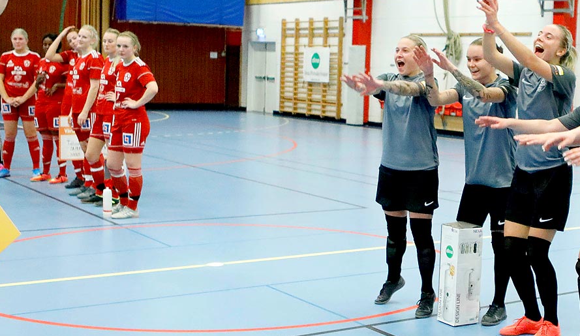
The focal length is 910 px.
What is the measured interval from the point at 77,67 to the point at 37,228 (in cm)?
247

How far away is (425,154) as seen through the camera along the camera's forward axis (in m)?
5.73

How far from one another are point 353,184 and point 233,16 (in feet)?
52.2

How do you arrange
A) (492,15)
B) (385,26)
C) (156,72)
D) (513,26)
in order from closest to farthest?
(492,15) < (513,26) < (385,26) < (156,72)

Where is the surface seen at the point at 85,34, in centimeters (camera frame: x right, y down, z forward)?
(-222, -146, 1013)

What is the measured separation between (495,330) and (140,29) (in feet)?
74.8

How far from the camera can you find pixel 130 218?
897 centimetres

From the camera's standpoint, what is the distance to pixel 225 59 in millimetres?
28305

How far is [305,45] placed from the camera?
83.4 feet

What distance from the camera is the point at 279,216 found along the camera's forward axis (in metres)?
9.18

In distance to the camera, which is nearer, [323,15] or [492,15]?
[492,15]

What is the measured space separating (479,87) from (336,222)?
12.1ft

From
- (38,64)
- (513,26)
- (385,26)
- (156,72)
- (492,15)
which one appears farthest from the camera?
(156,72)

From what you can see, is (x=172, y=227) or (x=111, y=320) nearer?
(x=111, y=320)

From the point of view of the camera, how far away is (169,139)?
17687mm

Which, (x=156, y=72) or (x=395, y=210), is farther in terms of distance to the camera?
(x=156, y=72)

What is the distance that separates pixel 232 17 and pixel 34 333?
22299 mm

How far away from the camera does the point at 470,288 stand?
5.39 meters

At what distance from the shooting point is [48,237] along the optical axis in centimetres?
793

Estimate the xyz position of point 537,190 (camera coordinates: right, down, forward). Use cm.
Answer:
(140, 13, 504)

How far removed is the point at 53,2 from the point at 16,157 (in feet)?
41.1

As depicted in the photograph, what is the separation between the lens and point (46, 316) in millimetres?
5443

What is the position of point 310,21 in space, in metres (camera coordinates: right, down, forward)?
(0.56, -3.99, 24.75)
